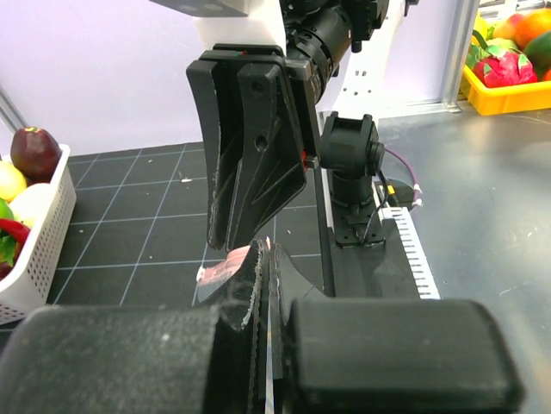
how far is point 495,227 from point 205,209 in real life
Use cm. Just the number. 45.5
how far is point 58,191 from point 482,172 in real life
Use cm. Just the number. 70.6
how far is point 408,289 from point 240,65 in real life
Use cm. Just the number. 35.1
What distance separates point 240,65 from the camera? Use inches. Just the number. 7.7
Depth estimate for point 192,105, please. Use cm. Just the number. 76.6
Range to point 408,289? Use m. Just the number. 0.427
